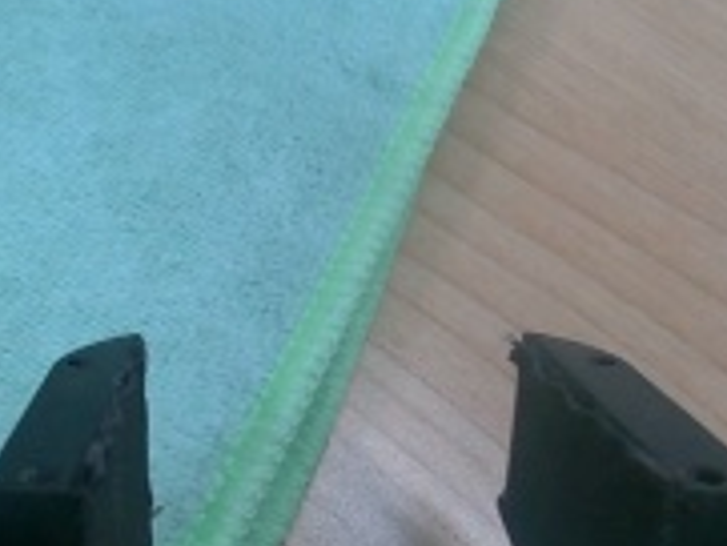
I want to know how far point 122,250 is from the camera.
Looks like 0.148 m.
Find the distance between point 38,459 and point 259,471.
About 0.063 m apart.
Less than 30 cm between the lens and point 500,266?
yes
